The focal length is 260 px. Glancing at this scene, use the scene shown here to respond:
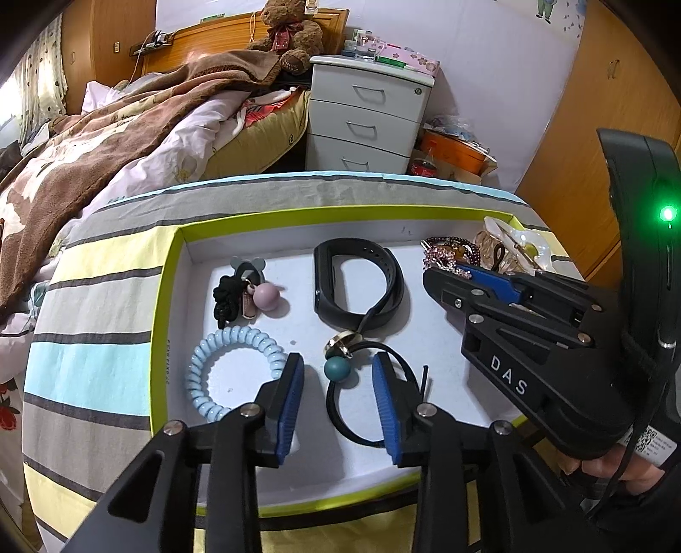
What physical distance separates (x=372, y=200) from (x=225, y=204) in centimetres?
13.0

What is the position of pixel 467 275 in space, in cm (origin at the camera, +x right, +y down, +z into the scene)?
(8.4, -1.1, 15.4)

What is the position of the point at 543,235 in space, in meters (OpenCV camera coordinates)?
(0.266, -0.074, 0.253)

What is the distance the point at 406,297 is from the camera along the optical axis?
164mm

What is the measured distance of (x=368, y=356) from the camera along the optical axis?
0.138m

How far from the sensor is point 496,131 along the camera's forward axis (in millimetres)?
919

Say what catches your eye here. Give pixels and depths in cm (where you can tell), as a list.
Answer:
- light-blue spiral hair tie [230, 374]
- black wristband [358, 285]: 16.4 cm
- pink ball [267, 297]: 13.7 cm
- teal bead [337, 369]: 11.9 cm

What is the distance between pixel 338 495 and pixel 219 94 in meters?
0.800

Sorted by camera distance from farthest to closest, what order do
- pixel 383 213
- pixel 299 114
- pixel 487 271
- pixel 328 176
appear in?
pixel 299 114, pixel 328 176, pixel 383 213, pixel 487 271

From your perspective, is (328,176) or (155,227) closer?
(155,227)

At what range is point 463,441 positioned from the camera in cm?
6.6

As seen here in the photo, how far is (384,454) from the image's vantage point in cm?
10.8

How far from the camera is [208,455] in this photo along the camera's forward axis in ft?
0.209

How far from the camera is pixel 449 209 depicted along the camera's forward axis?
182mm

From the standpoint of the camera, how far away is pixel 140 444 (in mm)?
90

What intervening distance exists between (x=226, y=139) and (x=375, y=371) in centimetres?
65.8

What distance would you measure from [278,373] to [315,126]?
36.40 inches

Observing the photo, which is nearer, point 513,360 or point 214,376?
point 513,360
